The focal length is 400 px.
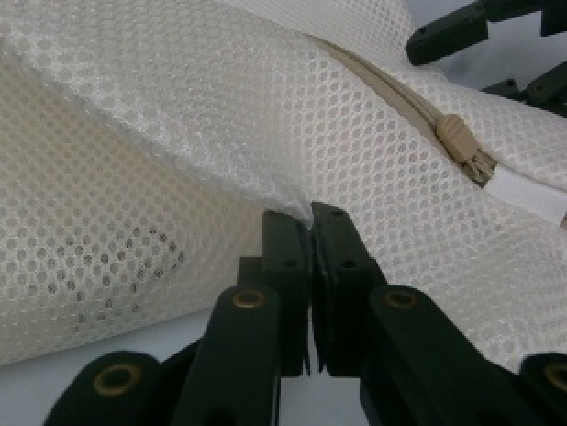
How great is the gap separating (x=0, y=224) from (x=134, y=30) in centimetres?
7.8

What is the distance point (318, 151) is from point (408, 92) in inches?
2.45

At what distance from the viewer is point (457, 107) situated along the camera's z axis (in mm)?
192

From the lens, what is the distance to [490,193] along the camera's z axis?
0.594 feet

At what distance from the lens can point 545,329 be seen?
0.14 meters

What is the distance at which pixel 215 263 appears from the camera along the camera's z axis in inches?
5.68

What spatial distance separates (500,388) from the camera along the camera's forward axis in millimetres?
53

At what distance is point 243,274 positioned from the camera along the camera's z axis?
86 mm

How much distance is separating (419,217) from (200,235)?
0.09 m

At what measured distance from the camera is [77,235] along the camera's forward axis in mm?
127

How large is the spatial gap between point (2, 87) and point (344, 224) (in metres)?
0.14

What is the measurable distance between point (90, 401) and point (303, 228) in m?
0.06

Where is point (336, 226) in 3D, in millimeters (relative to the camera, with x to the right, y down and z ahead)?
(12, 3, 95)

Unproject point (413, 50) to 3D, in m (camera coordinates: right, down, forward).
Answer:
(0.073, -0.092, 0.227)

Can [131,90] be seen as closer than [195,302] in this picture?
Yes

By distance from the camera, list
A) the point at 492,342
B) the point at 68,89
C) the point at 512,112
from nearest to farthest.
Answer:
1. the point at 68,89
2. the point at 492,342
3. the point at 512,112

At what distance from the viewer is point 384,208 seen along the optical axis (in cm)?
16.1

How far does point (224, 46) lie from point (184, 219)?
0.228 ft

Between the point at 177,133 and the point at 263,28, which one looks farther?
the point at 263,28

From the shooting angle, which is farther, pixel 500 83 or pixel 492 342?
pixel 500 83

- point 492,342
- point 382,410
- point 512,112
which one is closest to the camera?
point 382,410

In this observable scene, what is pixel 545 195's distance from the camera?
0.18 metres

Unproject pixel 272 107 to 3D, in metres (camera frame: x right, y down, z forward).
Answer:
(-0.005, -0.042, 0.158)
